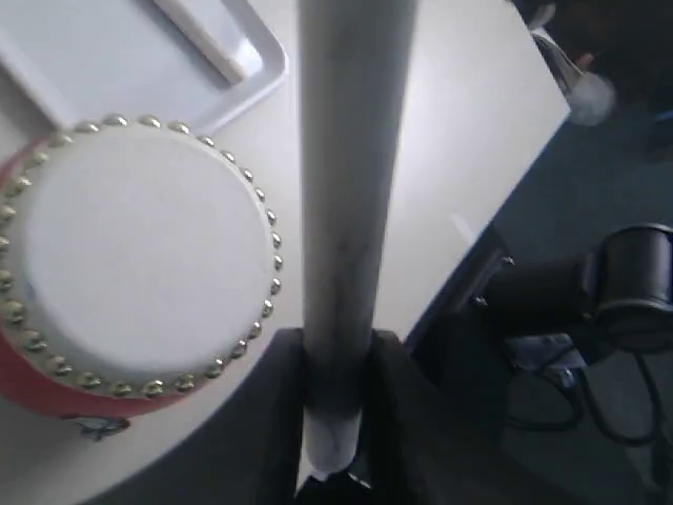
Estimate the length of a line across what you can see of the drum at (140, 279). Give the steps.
True size ≈ 12.4 cm
Edges: (140, 118), (140, 413)
Apparent size = 413 − 118 = 295 px
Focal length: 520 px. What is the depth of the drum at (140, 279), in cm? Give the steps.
Distance from the camera = focal length × true size ÷ apparent size = 520 × 12.4 ÷ 295 = 21.9 cm
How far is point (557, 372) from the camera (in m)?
0.489
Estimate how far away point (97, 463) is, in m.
0.270
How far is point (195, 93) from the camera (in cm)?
37.0
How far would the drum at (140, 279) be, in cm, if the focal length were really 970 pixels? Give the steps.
Distance from the camera = focal length × true size ÷ apparent size = 970 × 12.4 ÷ 295 = 40.8 cm
